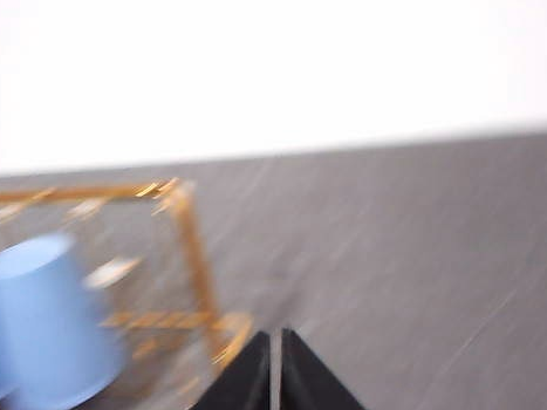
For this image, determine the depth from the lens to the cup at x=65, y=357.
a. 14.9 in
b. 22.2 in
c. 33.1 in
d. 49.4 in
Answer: a
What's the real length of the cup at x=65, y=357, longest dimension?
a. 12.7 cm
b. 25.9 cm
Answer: a
